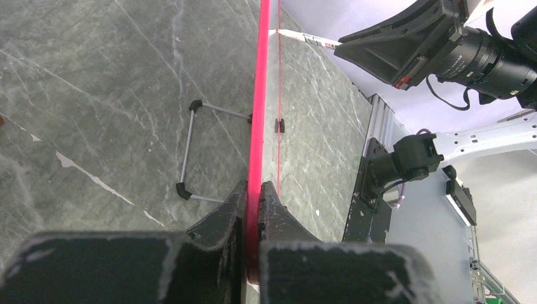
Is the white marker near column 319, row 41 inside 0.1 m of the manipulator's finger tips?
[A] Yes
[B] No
[B]
